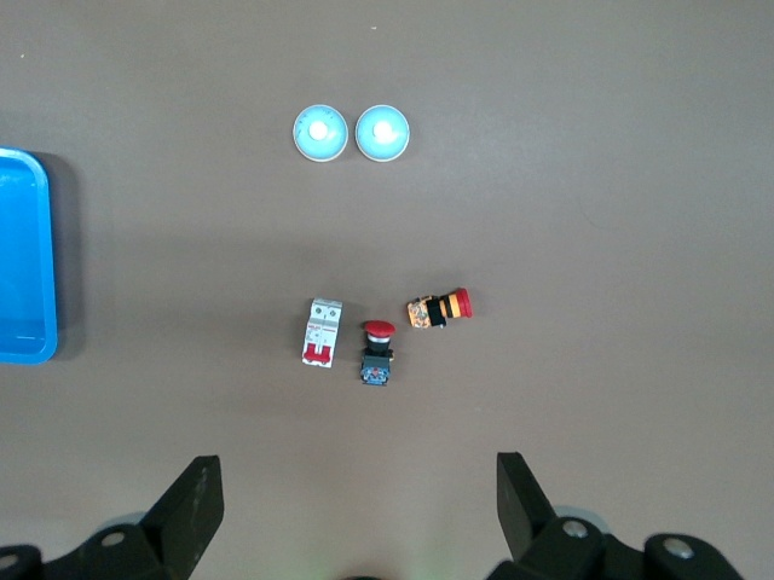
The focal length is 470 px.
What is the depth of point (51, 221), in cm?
57.0
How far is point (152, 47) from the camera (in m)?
0.533
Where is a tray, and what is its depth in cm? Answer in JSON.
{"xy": [26, 260], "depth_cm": 58.3}
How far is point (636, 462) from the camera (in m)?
0.651
